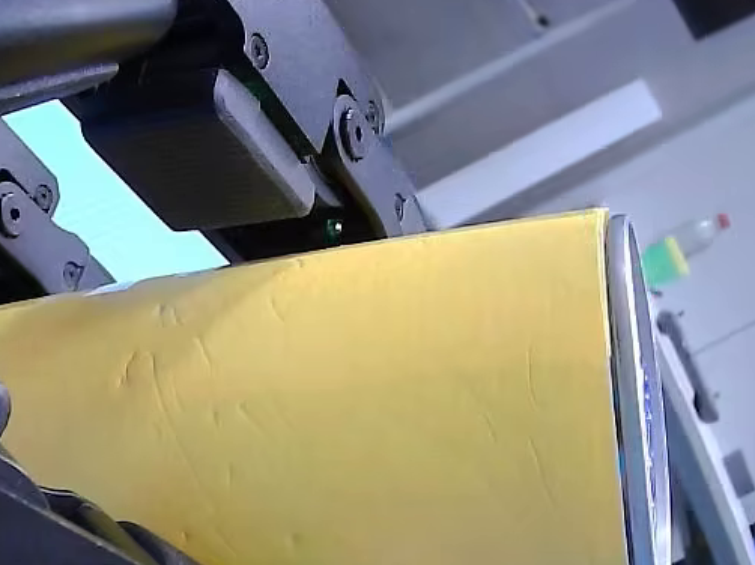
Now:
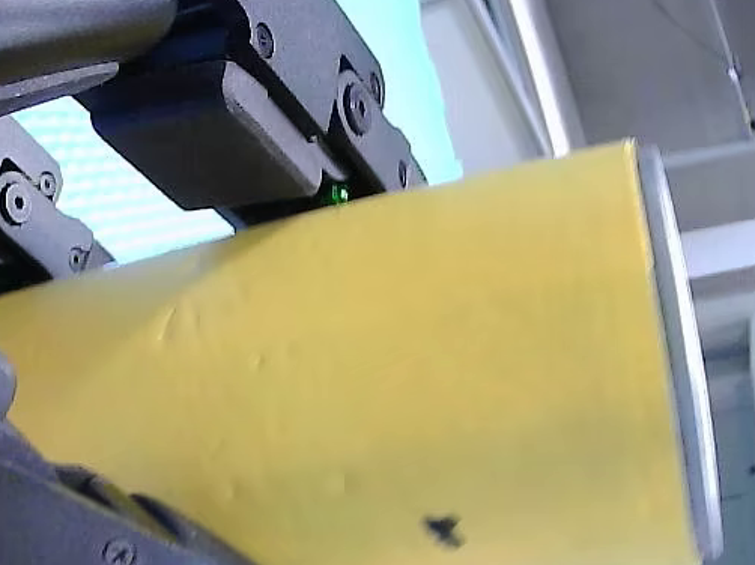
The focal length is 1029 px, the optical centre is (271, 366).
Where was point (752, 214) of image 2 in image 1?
[567, 107]
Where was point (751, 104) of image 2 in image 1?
[533, 1]
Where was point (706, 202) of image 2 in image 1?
[516, 110]
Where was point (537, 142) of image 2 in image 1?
hidden
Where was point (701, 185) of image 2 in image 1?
[506, 95]
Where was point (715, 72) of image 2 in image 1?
out of view
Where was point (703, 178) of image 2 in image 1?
[506, 87]
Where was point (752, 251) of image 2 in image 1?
[577, 143]
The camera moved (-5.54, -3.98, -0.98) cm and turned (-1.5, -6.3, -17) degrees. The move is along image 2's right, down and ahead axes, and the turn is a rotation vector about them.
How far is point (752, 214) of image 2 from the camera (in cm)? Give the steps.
Same point in image 1: (567, 107)
Lens distortion: too large to triangulate
Estimated depth ~ 214.0 cm
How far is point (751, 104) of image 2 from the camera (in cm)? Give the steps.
Same point in image 1: (533, 1)
Lens distortion: too large to triangulate
Estimated depth ~ 199.3 cm
